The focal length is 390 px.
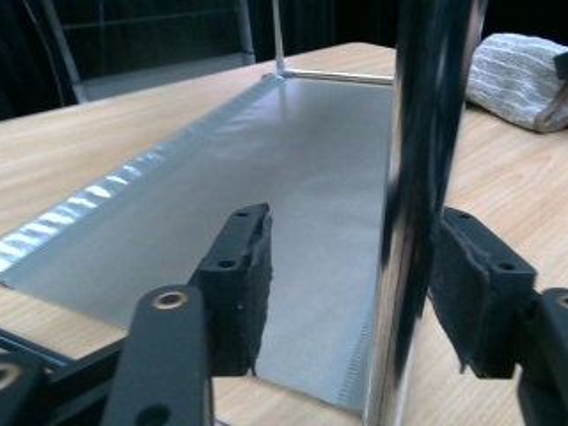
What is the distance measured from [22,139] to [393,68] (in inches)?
19.45

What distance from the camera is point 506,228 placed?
250 millimetres

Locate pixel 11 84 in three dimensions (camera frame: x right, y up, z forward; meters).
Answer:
(-1.090, 0.517, 1.620)

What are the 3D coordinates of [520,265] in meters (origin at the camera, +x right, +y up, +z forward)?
(0.045, -0.010, 0.070)

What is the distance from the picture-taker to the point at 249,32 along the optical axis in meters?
1.797

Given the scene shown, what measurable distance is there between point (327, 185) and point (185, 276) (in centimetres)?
13.4

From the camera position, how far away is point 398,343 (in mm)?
78

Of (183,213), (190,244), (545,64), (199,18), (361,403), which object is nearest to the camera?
(361,403)

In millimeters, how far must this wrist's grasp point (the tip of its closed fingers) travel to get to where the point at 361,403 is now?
91

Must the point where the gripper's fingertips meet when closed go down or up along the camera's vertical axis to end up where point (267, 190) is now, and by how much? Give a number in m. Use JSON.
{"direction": "up", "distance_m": 0.025}

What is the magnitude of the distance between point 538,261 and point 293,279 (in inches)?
5.85

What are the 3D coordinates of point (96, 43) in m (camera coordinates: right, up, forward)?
(-0.782, 0.711, 1.667)

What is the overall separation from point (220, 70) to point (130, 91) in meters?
0.402

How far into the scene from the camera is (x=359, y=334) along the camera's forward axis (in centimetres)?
19.2

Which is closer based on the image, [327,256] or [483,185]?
[327,256]

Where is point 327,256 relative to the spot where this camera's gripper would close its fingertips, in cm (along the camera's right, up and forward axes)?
(1.0, -2.0, 12.9)

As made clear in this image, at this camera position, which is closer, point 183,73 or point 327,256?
point 327,256

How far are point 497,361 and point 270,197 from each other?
23.9 centimetres

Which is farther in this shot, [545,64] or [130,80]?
[130,80]

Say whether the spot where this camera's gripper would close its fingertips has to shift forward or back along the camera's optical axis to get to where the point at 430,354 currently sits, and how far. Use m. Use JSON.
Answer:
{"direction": "forward", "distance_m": 0.066}

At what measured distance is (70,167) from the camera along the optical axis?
0.369 meters

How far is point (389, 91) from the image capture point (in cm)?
49.2

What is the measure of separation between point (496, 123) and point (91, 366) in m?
0.431

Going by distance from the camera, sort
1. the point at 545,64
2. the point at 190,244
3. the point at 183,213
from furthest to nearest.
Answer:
1. the point at 545,64
2. the point at 183,213
3. the point at 190,244

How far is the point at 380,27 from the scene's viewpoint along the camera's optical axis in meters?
1.437

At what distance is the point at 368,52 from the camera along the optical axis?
667 mm

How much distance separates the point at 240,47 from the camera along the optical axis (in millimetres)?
1897
